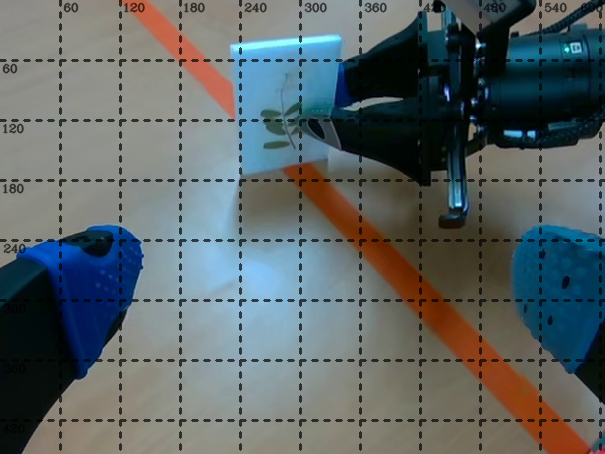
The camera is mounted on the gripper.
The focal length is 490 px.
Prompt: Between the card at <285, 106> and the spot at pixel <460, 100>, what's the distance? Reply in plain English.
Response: I get 96 millimetres.

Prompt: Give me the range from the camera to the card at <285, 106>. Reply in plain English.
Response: 278 millimetres.

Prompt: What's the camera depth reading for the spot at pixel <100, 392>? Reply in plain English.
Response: I'd say 239 millimetres.

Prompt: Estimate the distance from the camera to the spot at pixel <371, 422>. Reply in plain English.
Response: It's roughly 242 millimetres from the lens.

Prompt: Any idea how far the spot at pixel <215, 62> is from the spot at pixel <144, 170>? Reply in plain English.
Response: 110 millimetres or so.

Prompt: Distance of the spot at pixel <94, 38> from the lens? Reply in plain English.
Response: 367 millimetres, roughly.

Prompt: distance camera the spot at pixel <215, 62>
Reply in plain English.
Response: The spot at pixel <215, 62> sits about 364 millimetres away.

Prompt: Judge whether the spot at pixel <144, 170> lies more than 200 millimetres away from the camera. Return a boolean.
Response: true

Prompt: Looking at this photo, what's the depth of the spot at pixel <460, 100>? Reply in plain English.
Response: It's roughly 240 millimetres from the lens.

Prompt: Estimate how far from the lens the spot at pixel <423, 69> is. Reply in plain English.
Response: Approximately 252 millimetres.

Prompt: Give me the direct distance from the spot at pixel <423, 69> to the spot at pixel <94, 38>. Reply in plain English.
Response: 259 millimetres

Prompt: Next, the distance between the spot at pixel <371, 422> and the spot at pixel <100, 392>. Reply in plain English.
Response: Just about 136 millimetres.

